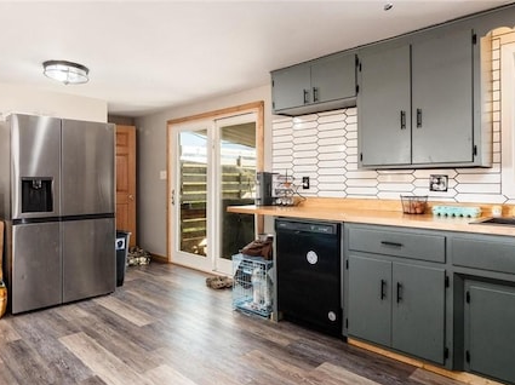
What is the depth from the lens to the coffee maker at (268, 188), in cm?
366.2
